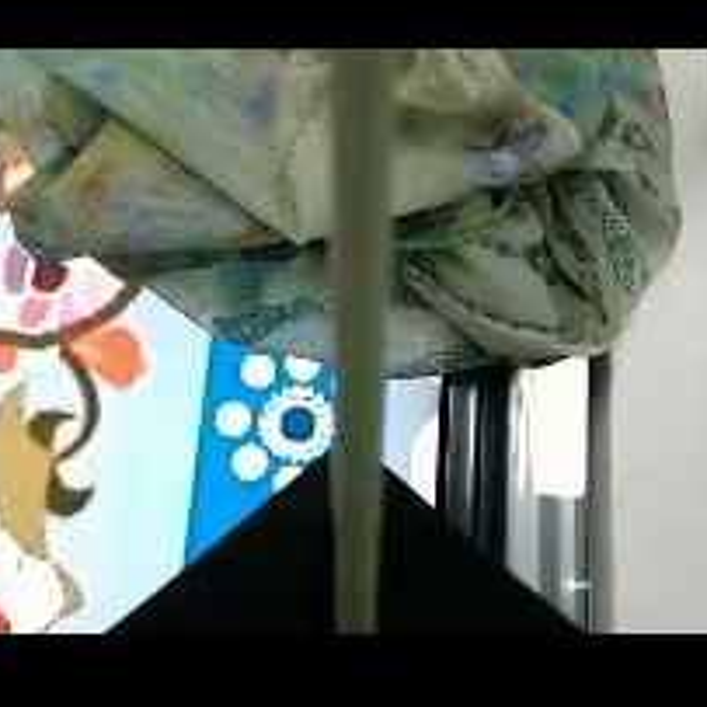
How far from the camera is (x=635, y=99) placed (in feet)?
1.298

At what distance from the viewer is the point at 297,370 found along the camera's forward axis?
34.1 cm

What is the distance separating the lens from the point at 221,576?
7.6 centimetres

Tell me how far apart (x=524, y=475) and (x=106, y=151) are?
0.680 ft

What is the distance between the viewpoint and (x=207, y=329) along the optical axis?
0.311 metres

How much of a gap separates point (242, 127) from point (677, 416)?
0.226 meters

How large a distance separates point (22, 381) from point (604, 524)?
0.790 ft

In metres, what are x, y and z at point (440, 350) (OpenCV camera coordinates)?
(0.034, -0.001, 0.333)

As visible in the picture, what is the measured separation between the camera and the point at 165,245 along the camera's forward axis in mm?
287

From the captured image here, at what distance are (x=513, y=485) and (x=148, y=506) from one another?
0.148m

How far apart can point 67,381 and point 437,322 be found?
0.144 m

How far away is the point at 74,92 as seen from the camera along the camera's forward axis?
0.291 metres

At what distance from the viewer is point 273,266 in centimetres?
31.6

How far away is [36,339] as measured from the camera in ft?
1.030

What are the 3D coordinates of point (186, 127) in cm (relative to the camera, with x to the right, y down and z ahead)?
(-5.7, -7.8, 28.6)

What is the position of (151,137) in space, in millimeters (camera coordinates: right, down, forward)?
(-69, -74, 284)

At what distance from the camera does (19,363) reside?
310mm

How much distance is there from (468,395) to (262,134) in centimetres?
13.8
